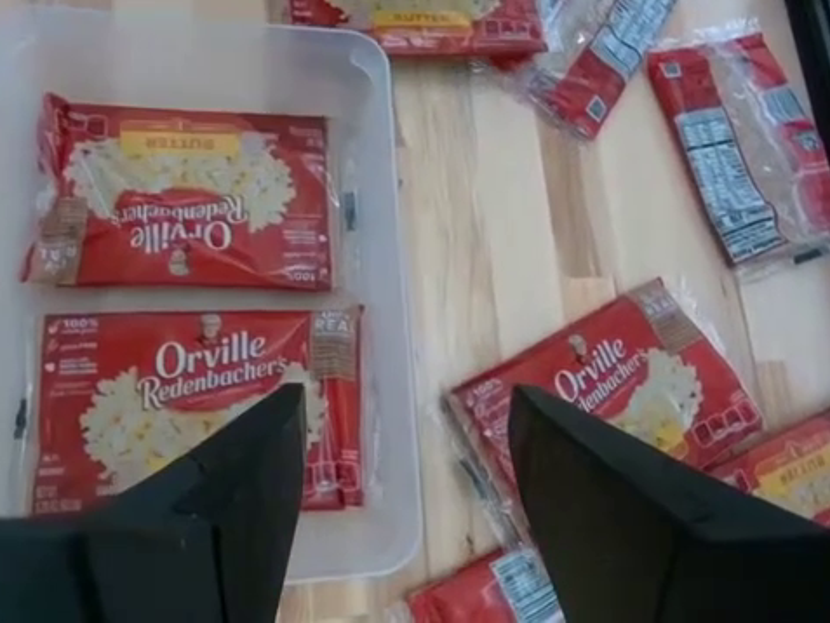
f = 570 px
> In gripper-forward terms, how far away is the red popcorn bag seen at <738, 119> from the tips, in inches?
~11.8 inches
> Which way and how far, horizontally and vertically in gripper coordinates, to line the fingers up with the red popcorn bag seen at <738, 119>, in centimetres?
24.7 centimetres to the right, 4.5 centimetres up
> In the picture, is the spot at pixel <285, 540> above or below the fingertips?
below
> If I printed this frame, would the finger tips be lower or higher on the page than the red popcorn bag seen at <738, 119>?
lower
